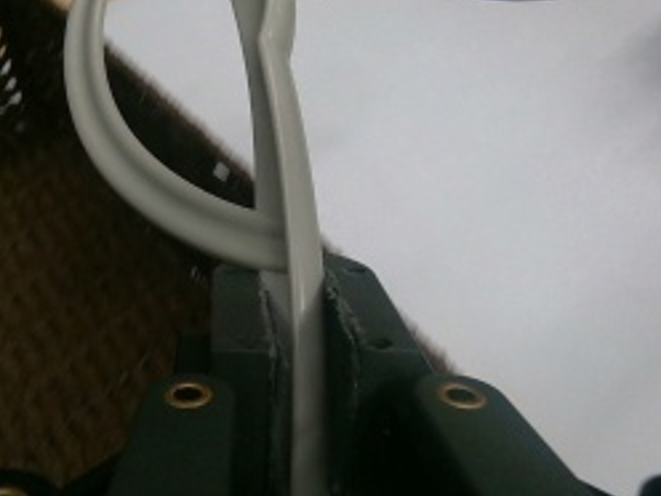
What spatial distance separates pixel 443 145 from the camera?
0.438 meters

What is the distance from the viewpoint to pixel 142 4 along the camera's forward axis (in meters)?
0.448

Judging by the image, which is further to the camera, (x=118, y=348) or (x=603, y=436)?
(x=603, y=436)

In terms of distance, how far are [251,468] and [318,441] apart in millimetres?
13

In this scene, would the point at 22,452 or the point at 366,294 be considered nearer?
the point at 366,294

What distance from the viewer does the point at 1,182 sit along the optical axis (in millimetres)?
331

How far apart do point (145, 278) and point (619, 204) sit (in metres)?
0.335

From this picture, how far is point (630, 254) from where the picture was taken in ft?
1.390

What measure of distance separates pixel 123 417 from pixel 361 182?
0.218 meters

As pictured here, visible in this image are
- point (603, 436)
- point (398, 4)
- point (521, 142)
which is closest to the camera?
point (603, 436)

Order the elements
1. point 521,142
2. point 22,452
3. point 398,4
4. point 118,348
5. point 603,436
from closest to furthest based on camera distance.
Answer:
point 22,452 → point 118,348 → point 603,436 → point 521,142 → point 398,4

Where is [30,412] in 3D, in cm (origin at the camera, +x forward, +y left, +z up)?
(27.3, 15.3, -8.4)

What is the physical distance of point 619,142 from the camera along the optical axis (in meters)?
0.477

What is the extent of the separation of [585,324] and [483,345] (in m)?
0.071

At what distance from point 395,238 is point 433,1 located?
248mm

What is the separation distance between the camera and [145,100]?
0.812ft

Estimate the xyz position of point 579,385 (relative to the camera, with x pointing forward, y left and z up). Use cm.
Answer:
(36.3, -14.4, -8.1)

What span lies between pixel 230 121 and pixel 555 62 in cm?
27.9

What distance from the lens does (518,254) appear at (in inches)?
15.85

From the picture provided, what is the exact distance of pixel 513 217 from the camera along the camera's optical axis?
0.418 meters

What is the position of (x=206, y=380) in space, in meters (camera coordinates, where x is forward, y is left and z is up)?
(0.072, 0.016, -0.017)

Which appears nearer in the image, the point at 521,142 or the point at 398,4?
the point at 521,142

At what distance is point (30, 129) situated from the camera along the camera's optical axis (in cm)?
35.1
